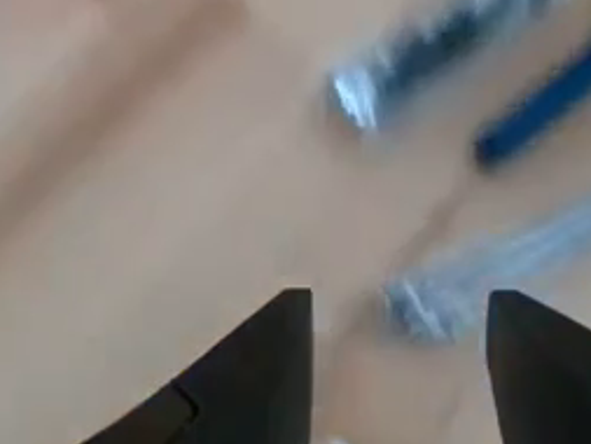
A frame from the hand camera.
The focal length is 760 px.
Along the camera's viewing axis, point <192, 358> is 0.174 m out.
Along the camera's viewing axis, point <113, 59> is 0.189 m out.
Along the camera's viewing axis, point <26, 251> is 0.176 m out.
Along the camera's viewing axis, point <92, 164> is 0.183 m out.
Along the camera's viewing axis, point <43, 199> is 0.180 m out.
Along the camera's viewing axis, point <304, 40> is 0.195 m out.
